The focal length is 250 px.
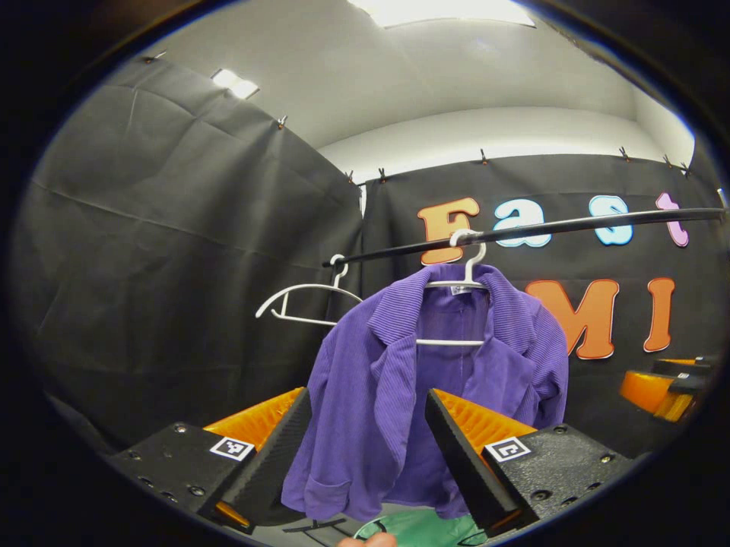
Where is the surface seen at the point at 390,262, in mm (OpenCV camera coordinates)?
(120, -59, 1136)

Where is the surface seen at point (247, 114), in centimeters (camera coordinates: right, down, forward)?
(-45.4, -69.2, 65.3)

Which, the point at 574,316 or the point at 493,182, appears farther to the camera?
the point at 493,182

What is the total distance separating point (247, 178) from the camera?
0.68 metres

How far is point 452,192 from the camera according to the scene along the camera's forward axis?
1042 mm

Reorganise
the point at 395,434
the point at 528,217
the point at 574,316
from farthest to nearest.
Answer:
the point at 528,217, the point at 574,316, the point at 395,434

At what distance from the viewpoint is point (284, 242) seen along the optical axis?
0.82 meters

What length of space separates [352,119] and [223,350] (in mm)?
2802

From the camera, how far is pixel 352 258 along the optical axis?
1.891 ft

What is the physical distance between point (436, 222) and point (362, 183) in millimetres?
609

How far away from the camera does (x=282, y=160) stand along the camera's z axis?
831 millimetres

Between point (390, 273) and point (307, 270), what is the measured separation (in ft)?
1.30

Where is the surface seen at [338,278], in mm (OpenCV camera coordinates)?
(-70, 15, 628)

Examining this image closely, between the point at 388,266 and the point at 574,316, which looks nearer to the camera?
the point at 574,316

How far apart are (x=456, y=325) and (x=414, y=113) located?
2.72 meters

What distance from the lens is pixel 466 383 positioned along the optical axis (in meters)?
0.30

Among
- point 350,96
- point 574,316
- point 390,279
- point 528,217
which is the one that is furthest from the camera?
point 350,96

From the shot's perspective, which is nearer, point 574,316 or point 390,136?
point 574,316

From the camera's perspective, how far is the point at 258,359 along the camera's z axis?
2.133ft

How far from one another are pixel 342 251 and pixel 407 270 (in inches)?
12.41

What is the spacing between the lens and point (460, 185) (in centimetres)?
103.3

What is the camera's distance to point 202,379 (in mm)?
473

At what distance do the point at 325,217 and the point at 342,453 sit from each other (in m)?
0.98
